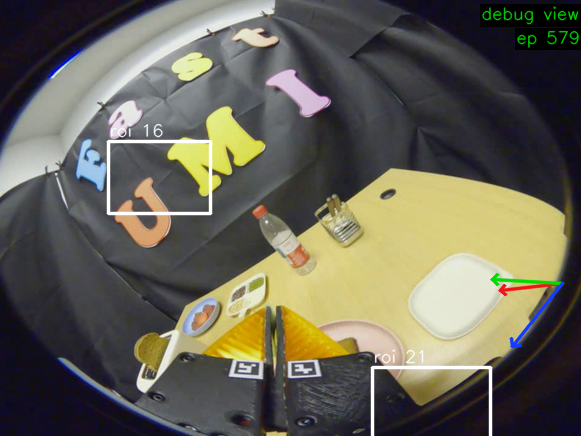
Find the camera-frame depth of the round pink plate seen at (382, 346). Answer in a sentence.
The distance from the camera to the round pink plate seen at (382, 346) is 195 millimeters.
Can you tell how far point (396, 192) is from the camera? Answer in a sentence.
Measured from the camera, point (396, 192) is 567 millimeters away.
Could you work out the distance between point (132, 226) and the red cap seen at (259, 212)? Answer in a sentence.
A string stretched from point (132, 226) to the red cap seen at (259, 212) would measure 747 millimeters.
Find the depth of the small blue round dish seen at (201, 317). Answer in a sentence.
Measured from the camera, the small blue round dish seen at (201, 317) is 549 millimeters away.
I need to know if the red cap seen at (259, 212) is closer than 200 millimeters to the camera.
No.
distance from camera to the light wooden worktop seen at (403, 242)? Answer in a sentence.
From the lens, the light wooden worktop seen at (403, 242) is about 380 millimeters away.
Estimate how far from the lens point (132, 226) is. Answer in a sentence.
Measured from the camera, point (132, 226) is 721 millimeters away.
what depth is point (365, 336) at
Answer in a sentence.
Point (365, 336) sits 230 millimeters from the camera.
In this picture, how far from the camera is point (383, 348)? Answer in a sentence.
The depth at point (383, 348) is 190 millimeters.
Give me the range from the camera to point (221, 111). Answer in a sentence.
Seen from the camera, point (221, 111) lies at a depth of 693 millimeters.
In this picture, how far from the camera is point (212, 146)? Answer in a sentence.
Point (212, 146) sits 733 millimeters from the camera.
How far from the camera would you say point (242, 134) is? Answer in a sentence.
Point (242, 134) is at a depth of 741 millimeters.
